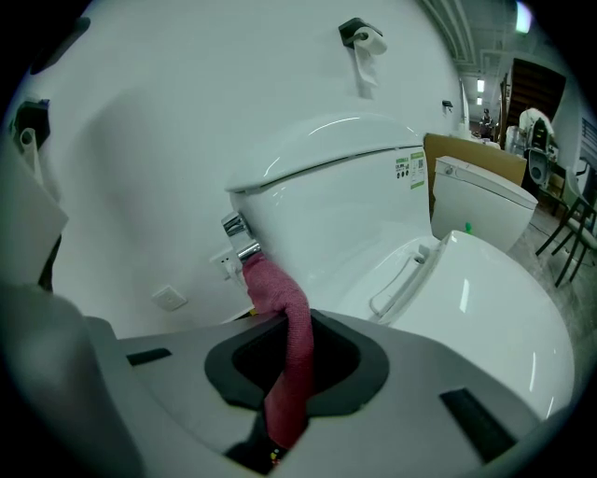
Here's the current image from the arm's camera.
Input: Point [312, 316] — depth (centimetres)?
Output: 9 cm.
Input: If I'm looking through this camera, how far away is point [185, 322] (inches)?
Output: 17 in.
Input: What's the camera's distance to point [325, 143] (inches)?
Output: 5 in.
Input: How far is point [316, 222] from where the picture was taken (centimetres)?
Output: 14 cm.
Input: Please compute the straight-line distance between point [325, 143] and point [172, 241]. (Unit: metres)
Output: 0.43 m.
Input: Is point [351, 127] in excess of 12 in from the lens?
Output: Nope.
